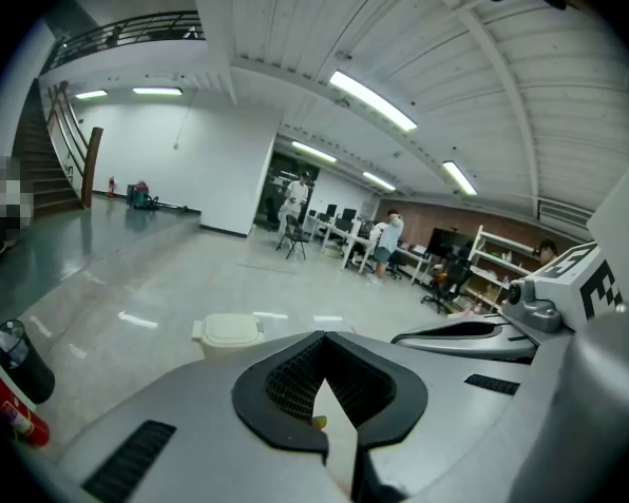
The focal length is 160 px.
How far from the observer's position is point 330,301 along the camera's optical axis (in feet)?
6.17

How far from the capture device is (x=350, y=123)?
2.54 meters

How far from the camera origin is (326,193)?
18.195 ft

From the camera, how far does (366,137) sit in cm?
283.3

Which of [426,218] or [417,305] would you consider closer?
[417,305]

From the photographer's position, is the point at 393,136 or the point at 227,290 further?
the point at 393,136

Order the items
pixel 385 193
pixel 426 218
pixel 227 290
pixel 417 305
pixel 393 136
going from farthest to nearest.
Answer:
pixel 385 193, pixel 426 218, pixel 417 305, pixel 393 136, pixel 227 290

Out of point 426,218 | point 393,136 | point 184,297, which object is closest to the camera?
point 184,297

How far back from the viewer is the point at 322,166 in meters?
4.94

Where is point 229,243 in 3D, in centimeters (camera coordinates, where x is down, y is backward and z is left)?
(-15.5, -268.5, 152.2)

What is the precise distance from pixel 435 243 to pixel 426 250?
316 mm

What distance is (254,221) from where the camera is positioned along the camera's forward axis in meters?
4.95

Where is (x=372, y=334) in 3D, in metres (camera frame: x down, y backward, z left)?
(0.839, -1.436, -0.573)

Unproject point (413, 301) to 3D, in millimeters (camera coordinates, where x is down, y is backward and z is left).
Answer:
(934, -2634, -1853)

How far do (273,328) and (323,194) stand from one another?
5.13 meters

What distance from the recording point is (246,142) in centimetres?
268.4

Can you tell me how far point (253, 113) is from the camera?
2507 mm

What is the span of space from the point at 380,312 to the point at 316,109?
356.6 centimetres

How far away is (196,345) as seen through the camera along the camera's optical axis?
0.79 meters

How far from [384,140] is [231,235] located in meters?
3.68

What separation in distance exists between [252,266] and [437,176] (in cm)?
393.4

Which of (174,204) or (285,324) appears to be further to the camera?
(174,204)

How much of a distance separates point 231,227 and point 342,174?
4081mm
